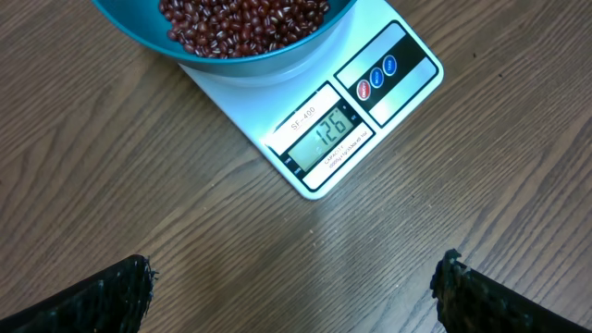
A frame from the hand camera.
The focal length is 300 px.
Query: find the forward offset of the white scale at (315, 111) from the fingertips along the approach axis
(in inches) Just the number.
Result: 6
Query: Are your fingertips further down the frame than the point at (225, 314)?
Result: no
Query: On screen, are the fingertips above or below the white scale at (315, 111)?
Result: below
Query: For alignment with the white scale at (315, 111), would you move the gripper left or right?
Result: right
